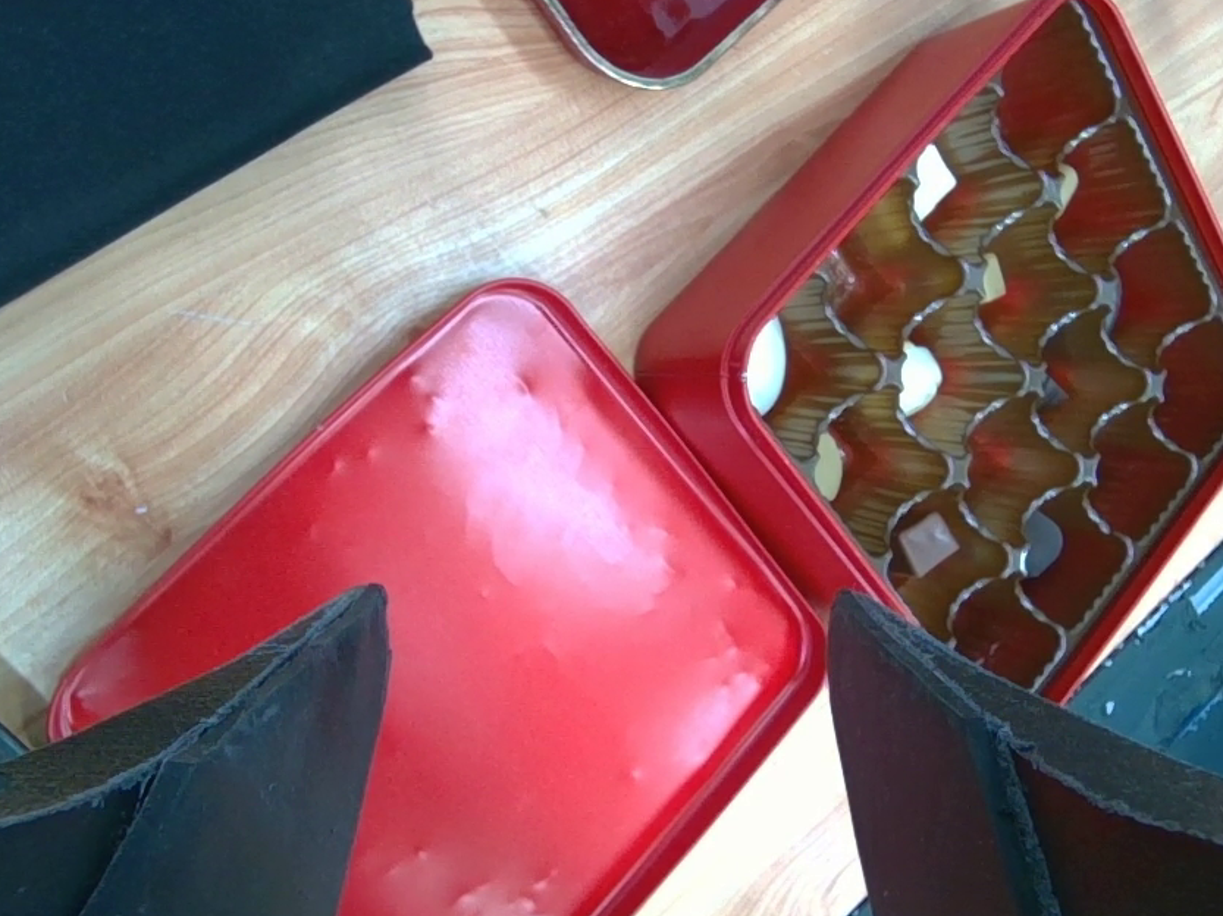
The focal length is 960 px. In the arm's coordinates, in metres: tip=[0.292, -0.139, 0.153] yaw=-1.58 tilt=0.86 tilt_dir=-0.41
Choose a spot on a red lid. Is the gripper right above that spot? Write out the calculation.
Red lid: pixel (496, 491)
Where the gripper would land: (408, 514)
Gap right in the picture ≈ 0.028 m
Gap up in the picture ≈ 0.006 m
Picture right, in the arm's axes = (cos(yaw), sin(yaw)) = (cos(-1.58), sin(-1.58)) = (-0.009, -1.000)
Picture up, in the arm's axes = (-sin(yaw), cos(yaw)) = (1.000, -0.009)
Move = gap right × picture right + gap up × picture up = 0.028 × (-0.009, -1.000) + 0.006 × (1.000, -0.009) = (0.006, -0.028) m
Target = tip + move = (0.292, -0.139) + (0.006, -0.028) = (0.298, -0.167) m
Length of the move = √(0.006² + (-0.028)²) = 0.029 m
Lined up (within 0.02 m)? 0.029 ≥ 0.02, so no
